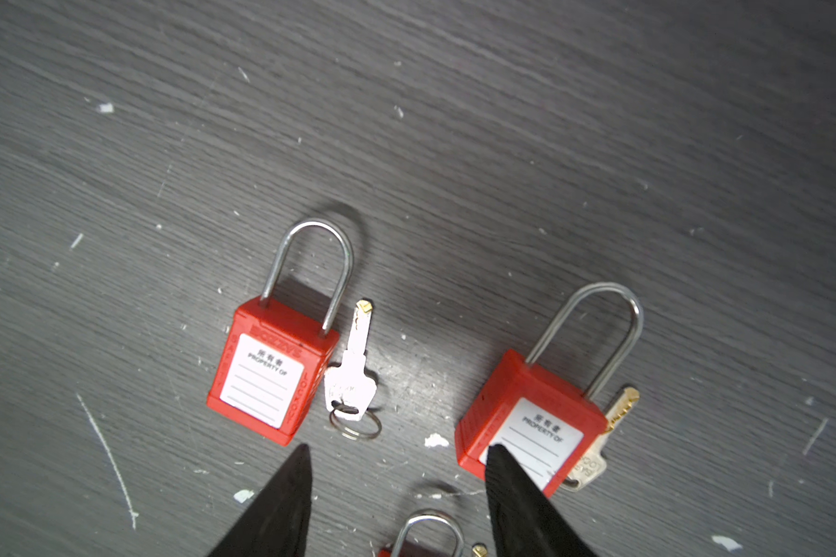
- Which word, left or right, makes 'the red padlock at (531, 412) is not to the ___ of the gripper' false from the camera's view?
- right
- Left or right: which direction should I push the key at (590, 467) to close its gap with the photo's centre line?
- left
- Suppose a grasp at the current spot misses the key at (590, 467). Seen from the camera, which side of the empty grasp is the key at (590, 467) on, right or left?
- right
